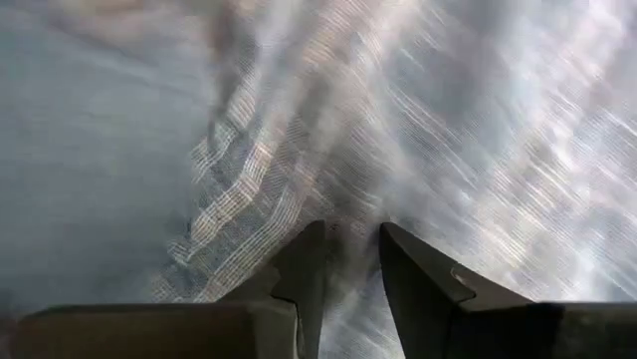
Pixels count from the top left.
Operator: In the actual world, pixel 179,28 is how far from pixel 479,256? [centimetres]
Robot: Looks like 12.5cm.
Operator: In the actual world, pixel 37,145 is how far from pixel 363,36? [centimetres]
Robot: Looks like 10.6cm.
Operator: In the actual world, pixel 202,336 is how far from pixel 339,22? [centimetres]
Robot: Looks like 10.7cm.
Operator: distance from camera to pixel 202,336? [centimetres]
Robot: Close to 3.6cm.
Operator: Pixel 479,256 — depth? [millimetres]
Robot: Roughly 113mm from the viewpoint.
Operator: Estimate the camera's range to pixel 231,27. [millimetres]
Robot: Somewhere near 104mm.
